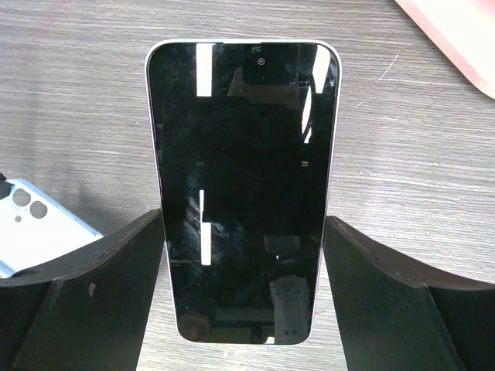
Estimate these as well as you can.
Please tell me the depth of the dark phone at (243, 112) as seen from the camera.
Depth: 119 mm.
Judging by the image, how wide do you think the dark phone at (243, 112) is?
71 mm or so.
